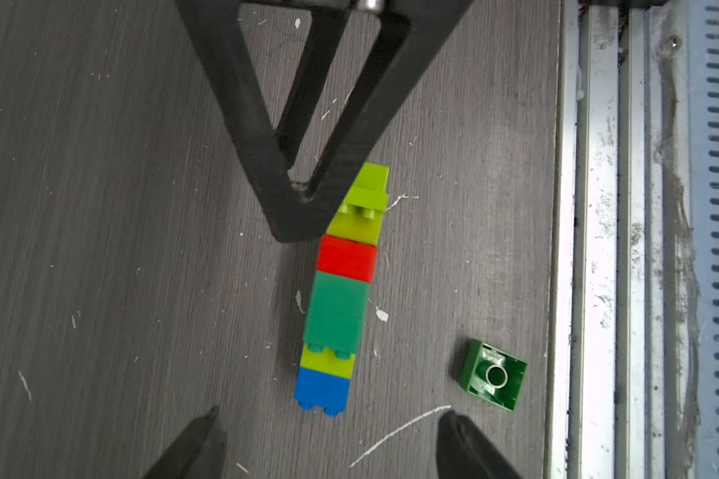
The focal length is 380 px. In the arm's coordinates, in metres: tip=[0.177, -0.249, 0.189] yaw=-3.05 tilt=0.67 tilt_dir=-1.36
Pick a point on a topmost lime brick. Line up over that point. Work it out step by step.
Topmost lime brick: at (359, 219)
Going straight down, the gripper lands at: (342, 366)
Gap right in the picture ≈ 0.011 m
Gap up in the picture ≈ 0.078 m
Picture right, in the arm's axes = (cos(yaw), sin(yaw)) = (cos(-3.05), sin(-3.05)) = (-0.996, -0.091)
Picture up, in the arm's axes = (-sin(yaw), cos(yaw)) = (0.091, -0.996)
Move = gap right · picture right + gap up · picture up = 0.011 · (-0.996, -0.091) + 0.078 · (0.091, -0.996) = (-0.004, -0.079) m
Goal = tip + move = (0.177, -0.249) + (-0.004, -0.079) = (0.173, -0.328) m
Length of the move = √((-0.004)² + (-0.079)²) = 0.079 m
Already lined up (within 0.02 m)? 0.079 ≥ 0.02, so no
